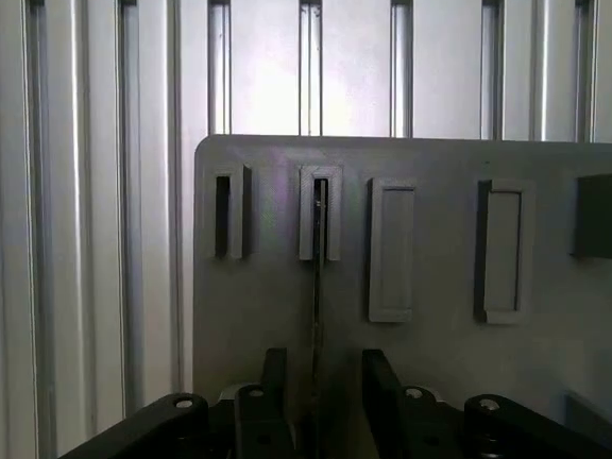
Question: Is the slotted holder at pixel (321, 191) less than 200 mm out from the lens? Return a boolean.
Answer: true

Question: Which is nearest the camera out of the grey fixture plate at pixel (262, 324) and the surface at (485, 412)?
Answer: The closer one is the surface at (485, 412).

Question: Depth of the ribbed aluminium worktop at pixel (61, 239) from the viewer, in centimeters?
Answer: Approximately 17.9 cm.

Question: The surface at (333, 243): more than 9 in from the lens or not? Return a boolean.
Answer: false

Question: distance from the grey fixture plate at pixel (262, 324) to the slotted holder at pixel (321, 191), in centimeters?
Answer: It's about 6.5 cm.

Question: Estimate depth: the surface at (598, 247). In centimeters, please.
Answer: I'd say 16.5 cm.

